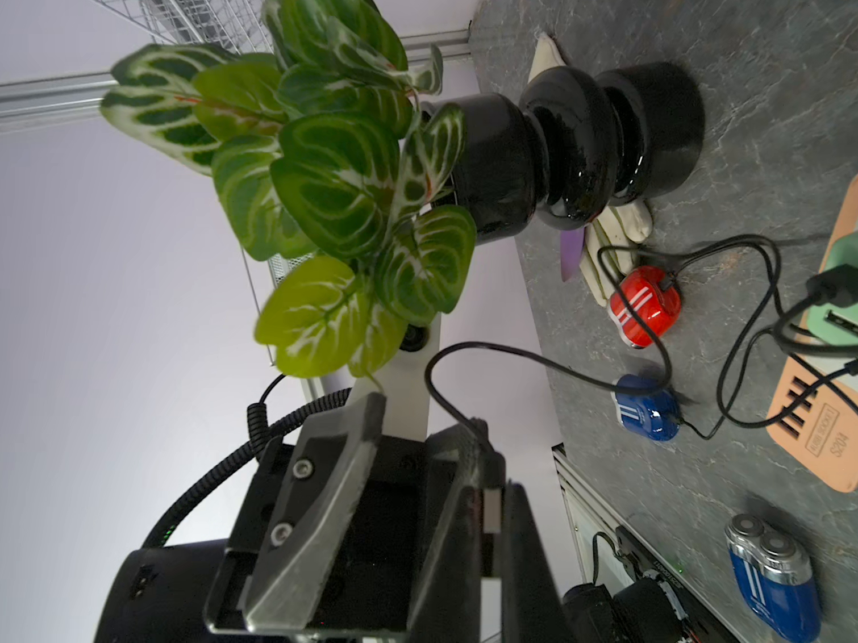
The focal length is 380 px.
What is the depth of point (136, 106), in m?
0.144
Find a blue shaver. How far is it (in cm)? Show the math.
Location: (773, 568)
Edges: (739, 587), (811, 569)
Size in the image = sqrt((811 - 739)**2 + (587 - 569)**2) = 74 px
Actual size ~ 5.4 cm
Distance from the camera = focal length * actual size / size in the image = 380 * 5.4 / 74 = 27.7 cm
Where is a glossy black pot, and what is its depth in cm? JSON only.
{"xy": [598, 142], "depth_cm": 23.5}
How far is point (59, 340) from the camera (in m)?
0.545
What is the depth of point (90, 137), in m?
0.544
